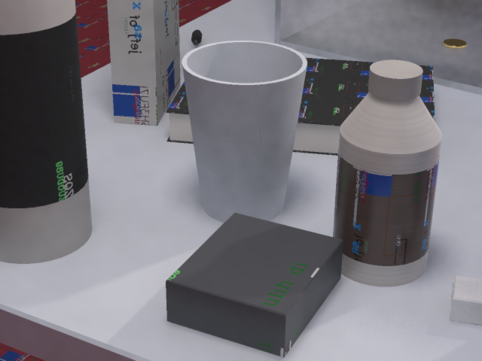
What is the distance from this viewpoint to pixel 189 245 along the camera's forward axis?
0.610 m

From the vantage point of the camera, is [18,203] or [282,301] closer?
[282,301]

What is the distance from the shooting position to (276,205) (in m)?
0.637

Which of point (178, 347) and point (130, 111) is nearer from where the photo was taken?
point (178, 347)

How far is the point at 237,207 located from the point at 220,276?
0.106 meters

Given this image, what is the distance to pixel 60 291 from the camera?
1.846 ft

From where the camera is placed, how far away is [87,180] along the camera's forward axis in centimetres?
60.4

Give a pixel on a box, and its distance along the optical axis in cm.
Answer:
(255, 283), 52.1 cm

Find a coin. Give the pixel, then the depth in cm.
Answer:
[455,43], 93.5 cm

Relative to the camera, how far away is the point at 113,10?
0.733 m

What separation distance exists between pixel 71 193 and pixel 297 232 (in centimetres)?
14.2

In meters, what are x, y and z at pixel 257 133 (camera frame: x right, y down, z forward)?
(0.011, -0.030, 0.594)

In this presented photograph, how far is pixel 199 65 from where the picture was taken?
2.072ft

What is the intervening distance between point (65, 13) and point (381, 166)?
0.656 ft

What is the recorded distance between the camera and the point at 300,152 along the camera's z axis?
0.733 metres

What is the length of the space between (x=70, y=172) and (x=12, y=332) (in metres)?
0.102

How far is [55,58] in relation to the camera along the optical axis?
53.9 centimetres

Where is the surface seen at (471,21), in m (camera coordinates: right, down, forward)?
(0.246, -0.170, 1.003)

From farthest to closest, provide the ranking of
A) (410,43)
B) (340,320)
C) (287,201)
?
1. (410,43)
2. (287,201)
3. (340,320)
